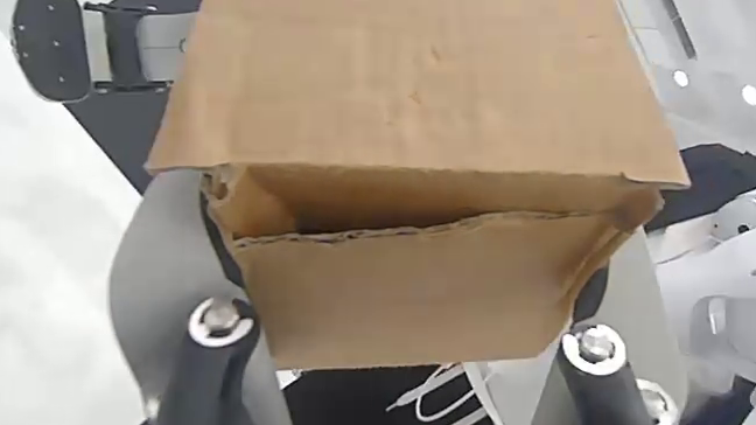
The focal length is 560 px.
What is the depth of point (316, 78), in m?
0.099
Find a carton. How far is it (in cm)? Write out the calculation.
Position in the image: (404, 53)
Edges: (159, 130), (679, 153)
Size in pixels = √((679 - 159)² + (153 - 130)²) = 521 px
True size ≈ 8.8 cm
Distance = focal length · true size / size in pixels = 560 · 8.8 / 521 = 9.5 cm
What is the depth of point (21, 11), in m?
0.266
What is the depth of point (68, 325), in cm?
47.5
